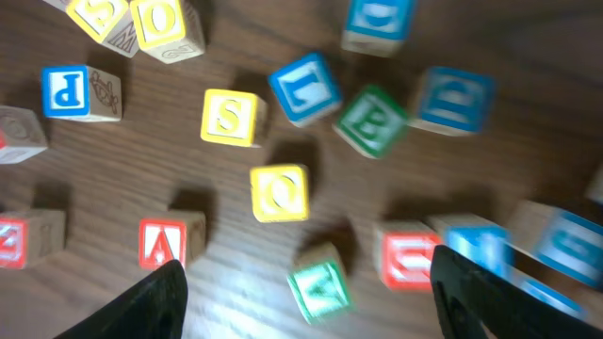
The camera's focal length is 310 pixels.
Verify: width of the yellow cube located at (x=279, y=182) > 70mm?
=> no
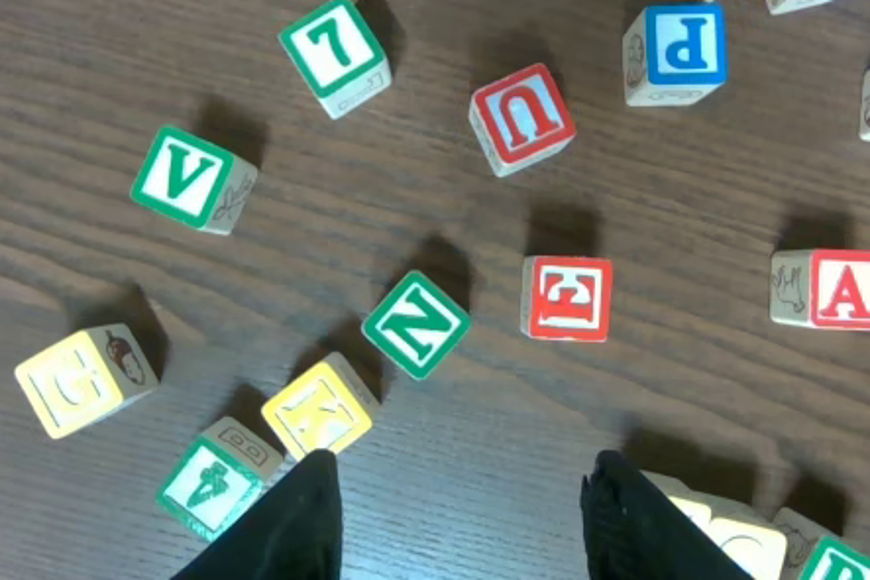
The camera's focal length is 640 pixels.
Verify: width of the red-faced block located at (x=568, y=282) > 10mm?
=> yes
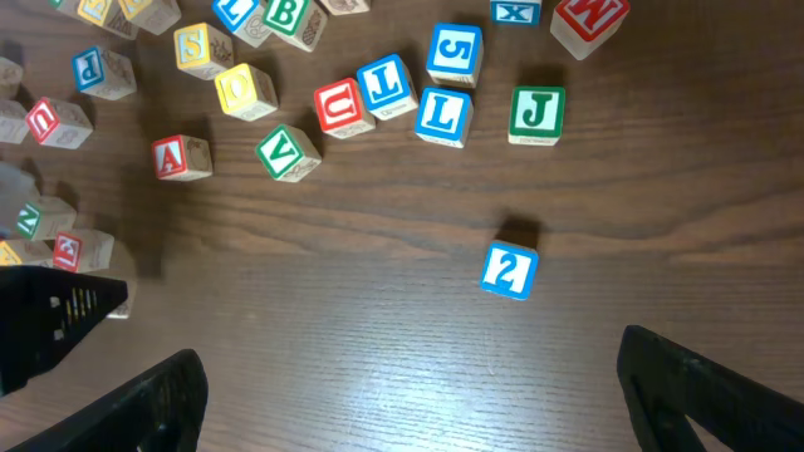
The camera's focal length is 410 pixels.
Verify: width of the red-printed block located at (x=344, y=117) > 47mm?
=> no
